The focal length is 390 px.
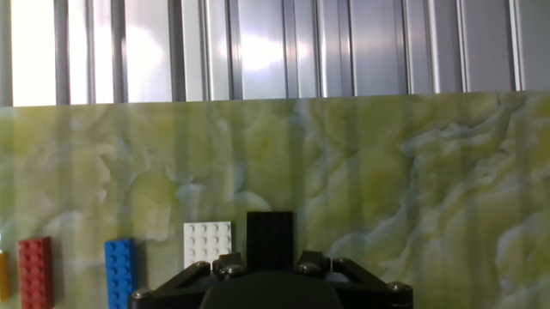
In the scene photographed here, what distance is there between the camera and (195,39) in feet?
0.903

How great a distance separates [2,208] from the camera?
0.872ft

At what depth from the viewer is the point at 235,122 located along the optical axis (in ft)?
0.891

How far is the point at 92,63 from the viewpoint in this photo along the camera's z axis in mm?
273

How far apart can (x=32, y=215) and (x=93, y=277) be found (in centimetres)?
5.9

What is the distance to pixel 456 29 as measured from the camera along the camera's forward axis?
278mm

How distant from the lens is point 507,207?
0.894ft

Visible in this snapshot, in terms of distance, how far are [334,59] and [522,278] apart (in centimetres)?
20.1

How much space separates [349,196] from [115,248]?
16.1cm

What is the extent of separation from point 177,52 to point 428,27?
179mm

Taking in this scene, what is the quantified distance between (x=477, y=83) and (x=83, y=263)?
300 mm

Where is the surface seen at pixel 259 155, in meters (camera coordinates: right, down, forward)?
(-0.013, 0.003, 0.271)

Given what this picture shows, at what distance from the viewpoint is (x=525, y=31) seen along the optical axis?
0.279 metres

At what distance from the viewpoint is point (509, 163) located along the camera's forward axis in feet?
0.898

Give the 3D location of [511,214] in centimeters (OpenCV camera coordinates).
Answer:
(16.3, 4.4, 27.2)

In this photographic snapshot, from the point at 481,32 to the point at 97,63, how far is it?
273 millimetres

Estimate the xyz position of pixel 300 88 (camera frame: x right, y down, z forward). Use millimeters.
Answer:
(16, -44, 274)

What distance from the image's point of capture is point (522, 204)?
273mm
